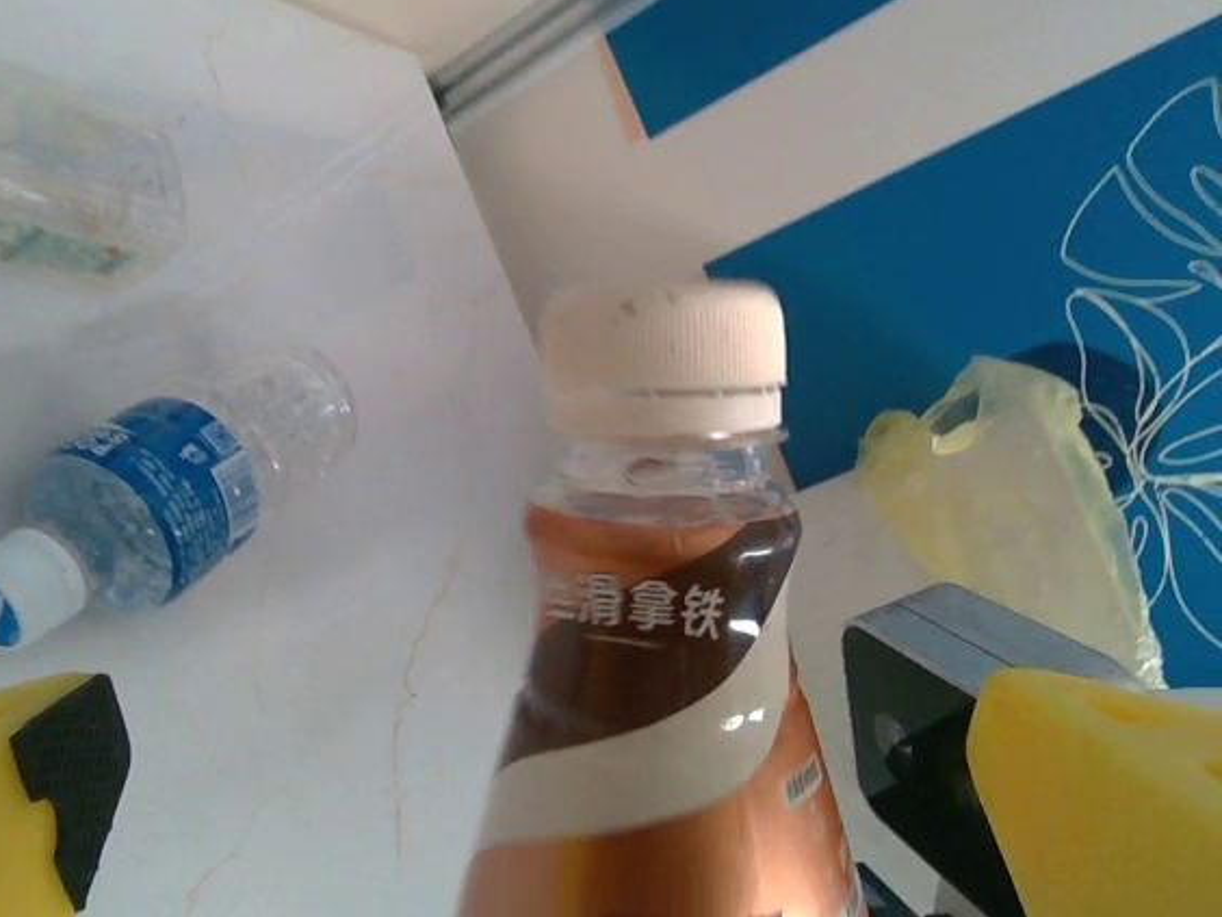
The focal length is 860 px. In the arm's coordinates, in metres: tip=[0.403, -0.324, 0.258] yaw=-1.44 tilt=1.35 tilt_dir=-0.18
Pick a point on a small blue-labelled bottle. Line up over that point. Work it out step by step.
Small blue-labelled bottle: at (161, 497)
Where the gripper would land: left of the picture
Offset right in the picture ≈ 0.031 m
Offset up in the picture ≈ 0.120 m
Picture right, in the arm's axes = (cos(yaw), sin(yaw)) = (cos(-1.44), sin(-1.44)) = (0.130, -0.991)
Picture up, in the arm's axes = (-sin(yaw), cos(yaw)) = (0.991, 0.130)
Move = offset right × picture right + offset up × picture up = 0.031 × (0.130, -0.991) + 0.120 × (0.991, 0.130) = (0.123, -0.015) m
New position = tip + move = (0.403, -0.324) + (0.123, -0.015) = (0.526, -0.339) m
Length of the move = √(0.123² + (-0.015)²) = 0.124 m
Already lined up (within 0.02 m)? 0.124 ≥ 0.02, so no
